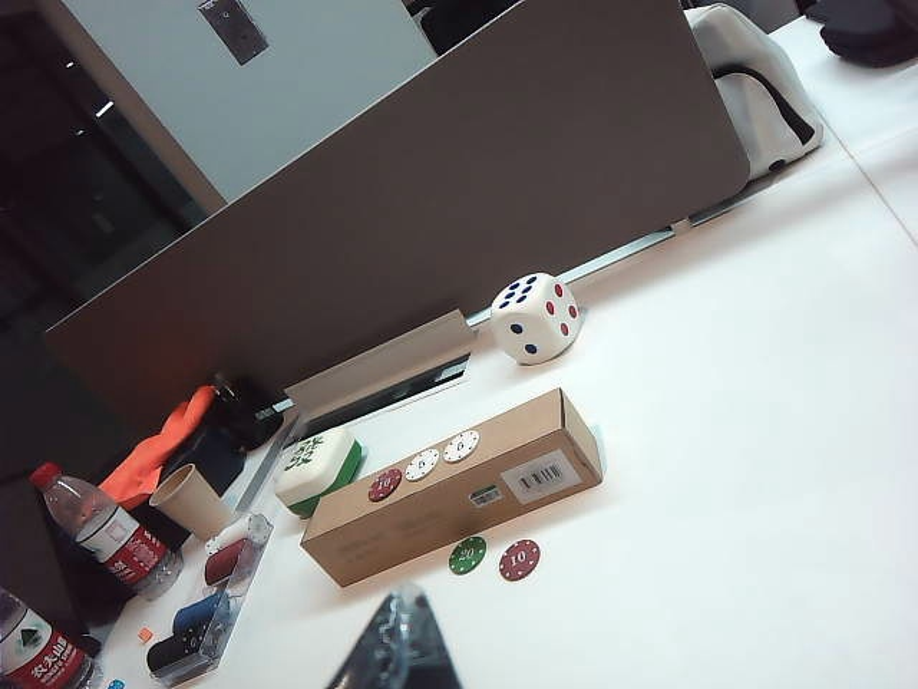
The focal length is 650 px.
the large die seen at <537, 319> breadth: 10.4 centimeters
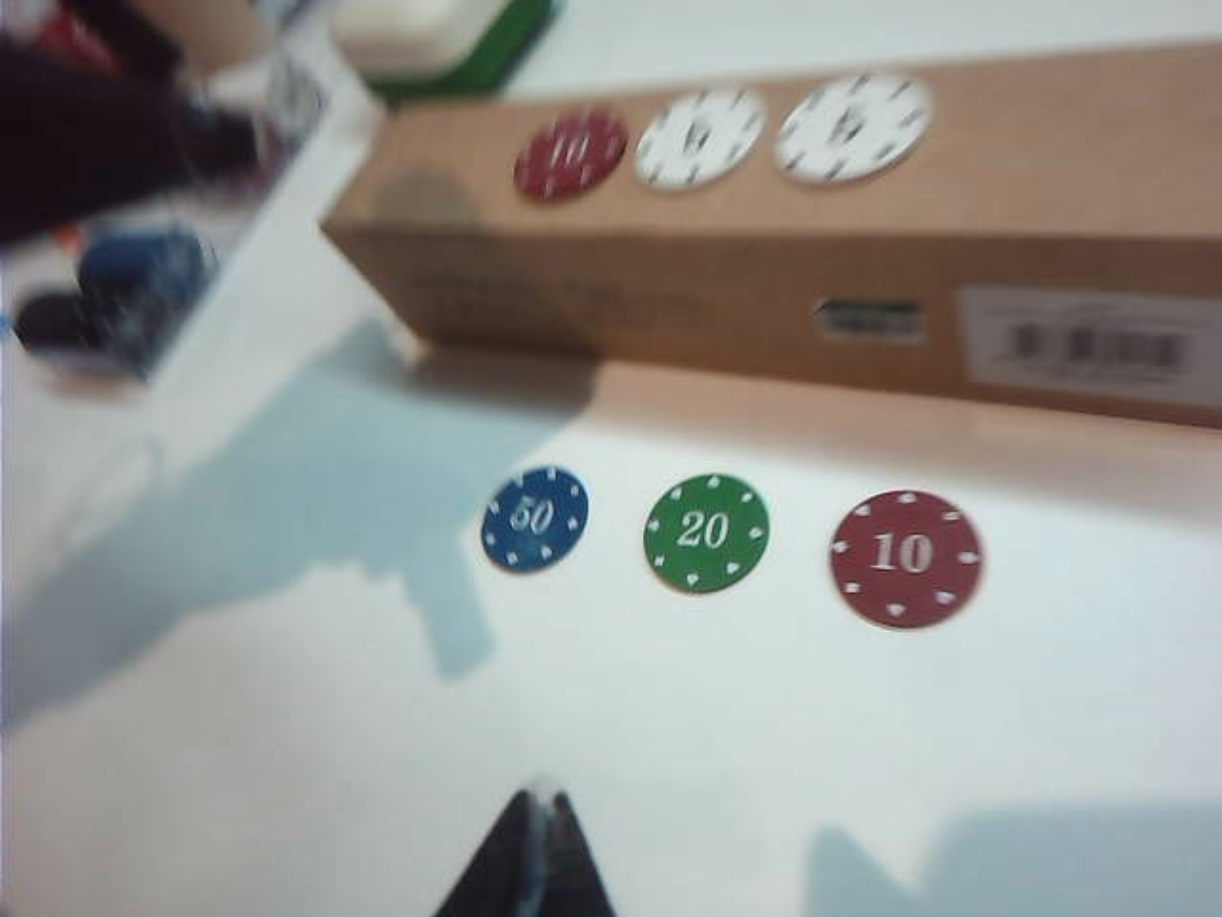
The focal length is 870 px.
the green chip seen at <707, 530> breadth: 3.8 centimeters
